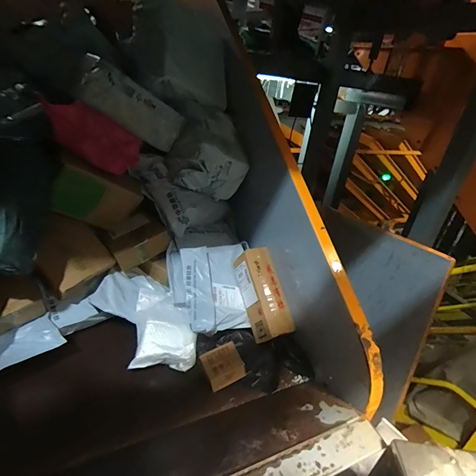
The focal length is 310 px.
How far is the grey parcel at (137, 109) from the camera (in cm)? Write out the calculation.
Opposite edges: (83, 73), (178, 135)
Real size ≈ 32.4 cm
Size in the image = sqrt((178 - 83)^2 + (135 - 73)^2) = 113 px
Depth = focal length * real size / size in the image = 310 * 32.4 / 113 = 88.9 cm
